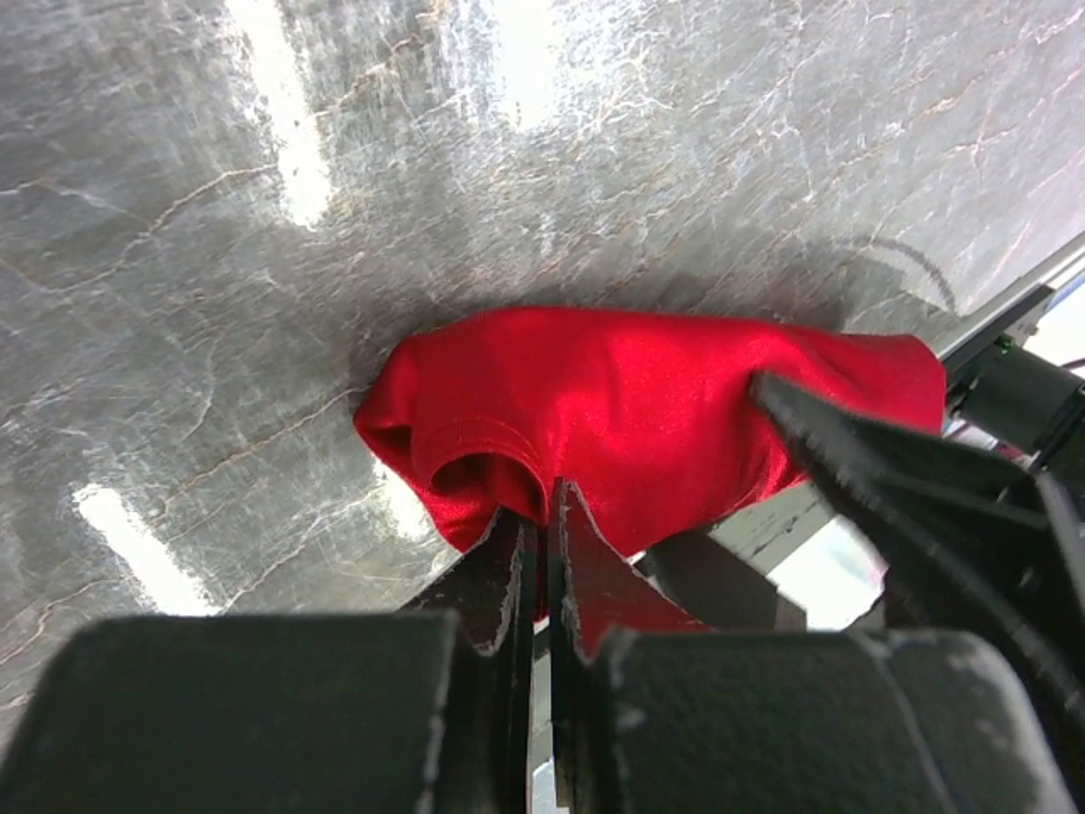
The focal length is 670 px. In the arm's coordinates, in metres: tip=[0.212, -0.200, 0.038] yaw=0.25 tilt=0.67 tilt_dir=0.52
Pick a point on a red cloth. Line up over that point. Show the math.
Red cloth: pixel (502, 402)
Spot straight below the gripper: (465, 415)
Gap right in the picture ≈ -0.006 m, ignoring height (the point only appears right of the landing spot because of the viewpoint)
Gap up in the picture ≈ 0.025 m
Picture right, in the arm's axes = (cos(yaw), sin(yaw)) = (cos(0.25), sin(0.25)) = (0.969, 0.247)
Picture up, in the arm's axes = (-sin(yaw), cos(yaw)) = (-0.247, 0.969)
Move = gap right · picture right + gap up · picture up = -0.006 · (0.969, 0.247) + 0.025 · (-0.247, 0.969) = (-0.012, 0.023) m
Target = tip + move = (0.212, -0.200) + (-0.012, 0.023) = (0.200, -0.177) m
Distance to move = √((-0.012)² + 0.023²) = 0.026 m
Already lined up (within 0.02 m)? 0.026 ≥ 0.02, so no
